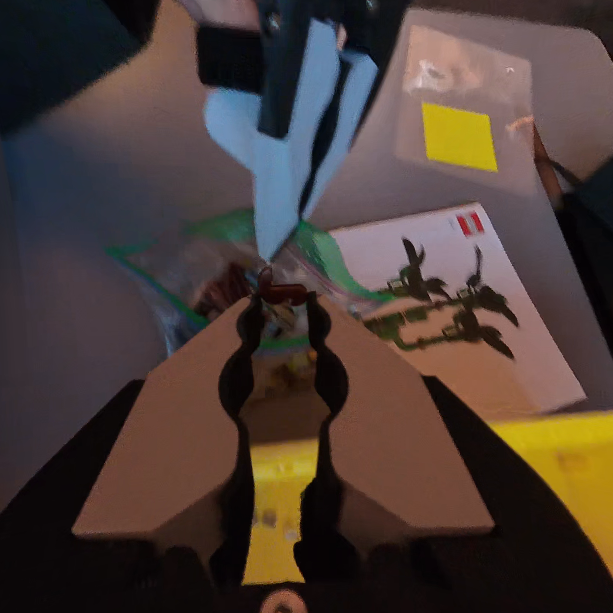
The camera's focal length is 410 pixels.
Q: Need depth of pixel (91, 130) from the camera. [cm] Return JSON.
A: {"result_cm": 35.9}
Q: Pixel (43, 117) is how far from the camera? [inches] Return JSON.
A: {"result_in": 14.0}
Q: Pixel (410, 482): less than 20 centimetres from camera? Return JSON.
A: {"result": true}
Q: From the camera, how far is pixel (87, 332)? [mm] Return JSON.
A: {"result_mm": 284}
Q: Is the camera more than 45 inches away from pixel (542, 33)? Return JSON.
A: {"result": false}
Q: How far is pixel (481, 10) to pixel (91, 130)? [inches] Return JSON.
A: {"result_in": 84.8}
